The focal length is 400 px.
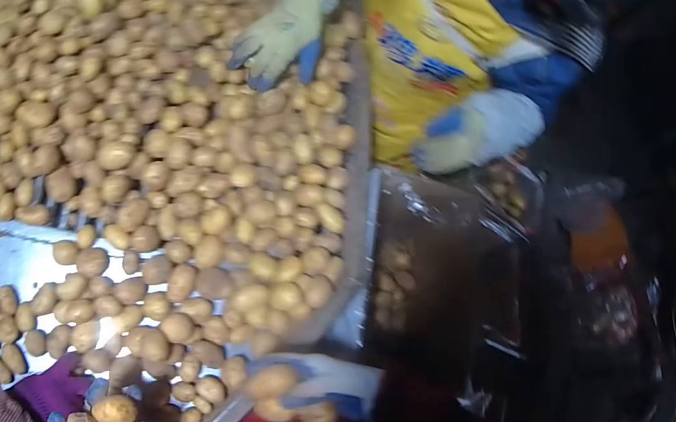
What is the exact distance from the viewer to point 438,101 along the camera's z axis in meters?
0.76

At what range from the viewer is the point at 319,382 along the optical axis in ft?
1.33

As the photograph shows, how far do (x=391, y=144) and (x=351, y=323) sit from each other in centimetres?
50.8

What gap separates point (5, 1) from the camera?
0.42m

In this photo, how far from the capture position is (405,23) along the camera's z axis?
64.9cm

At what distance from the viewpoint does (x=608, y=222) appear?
6.007 feet

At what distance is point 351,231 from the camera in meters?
0.64

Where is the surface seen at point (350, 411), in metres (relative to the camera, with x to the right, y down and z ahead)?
(0.019, 0.231, 0.413)

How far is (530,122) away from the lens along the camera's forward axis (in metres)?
0.71

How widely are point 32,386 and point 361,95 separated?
71.9cm

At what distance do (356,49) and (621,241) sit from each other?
196.0cm

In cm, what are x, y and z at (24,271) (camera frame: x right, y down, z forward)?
(-46.9, 9.9, 45.3)

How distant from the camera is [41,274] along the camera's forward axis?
45.1 cm

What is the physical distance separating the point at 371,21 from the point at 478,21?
0.25m

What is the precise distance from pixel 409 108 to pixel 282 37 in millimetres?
324

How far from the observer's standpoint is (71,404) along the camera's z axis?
1.243ft

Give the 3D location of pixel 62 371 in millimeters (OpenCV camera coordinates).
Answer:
(-353, 218, 392)
